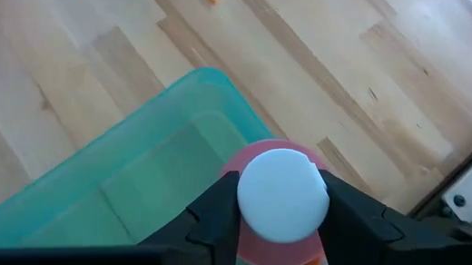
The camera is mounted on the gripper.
Prompt: What's the actual width across the white cap at 281,195? Give it in millimetres.
Response: About 26 mm

